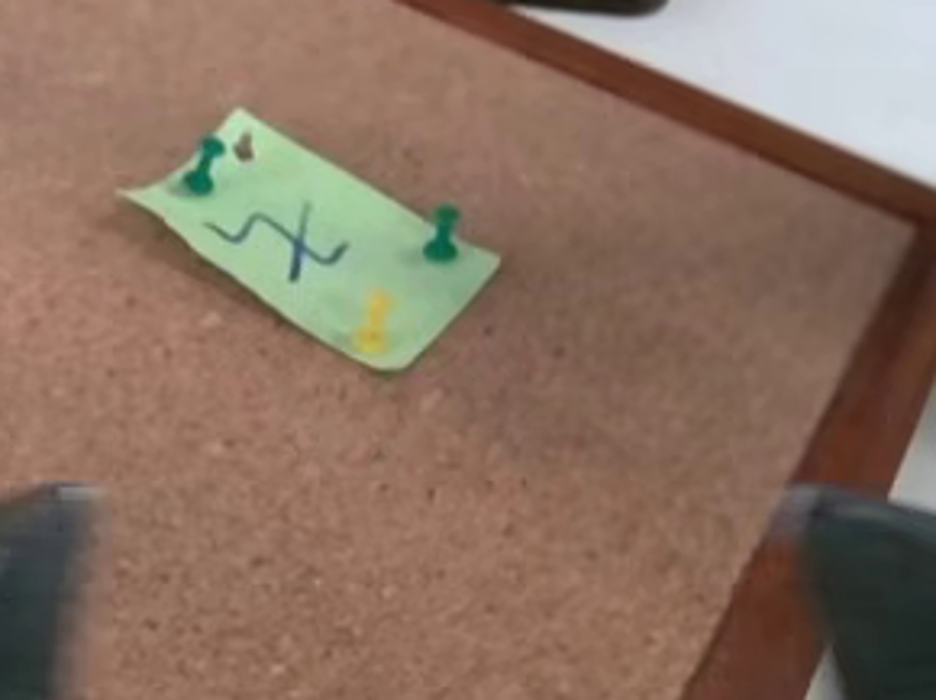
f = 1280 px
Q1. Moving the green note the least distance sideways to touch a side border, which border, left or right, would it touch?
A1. Left

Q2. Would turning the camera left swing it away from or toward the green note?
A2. Toward

